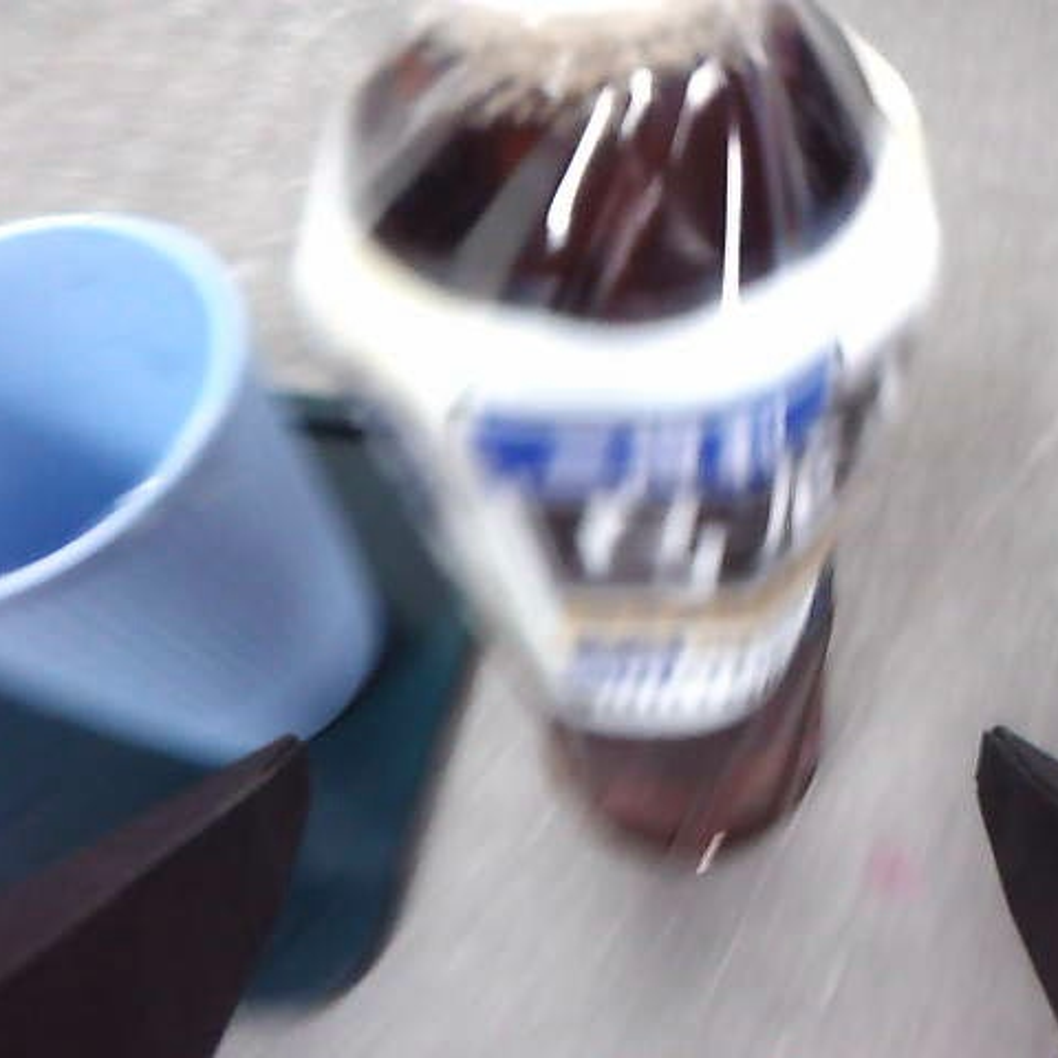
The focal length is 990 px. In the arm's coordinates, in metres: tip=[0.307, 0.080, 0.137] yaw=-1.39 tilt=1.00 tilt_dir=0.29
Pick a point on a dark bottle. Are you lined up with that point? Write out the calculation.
Dark bottle: pixel (649, 422)
Going straight down, the gripper lands at: (722, 966)
Offset right in the picture: about 0.007 m, ignoring height (the point only appears left of the landing spot because of the viewpoint)
Offset up in the picture: about 0.008 m
Picture right, in the arm's axes = (cos(yaw), sin(yaw)) = (cos(-1.39), sin(-1.39)) = (0.180, -0.984)
Picture up, in the arm's axes = (-sin(yaw), cos(yaw)) = (0.984, 0.180)
Move = offset right * picture right + offset up * picture up = 0.007 * (0.180, -0.984) + 0.008 * (0.984, 0.180) = (0.009, -0.005) m
Target = tip + move = (0.307, 0.080) + (0.009, -0.005) = (0.316, 0.075) m
Distance to move = sqrt(0.009^2 + (-0.005)^2) = 0.010 m
Lined up (within 0.02 m)? 0.010 < 0.02, so yes
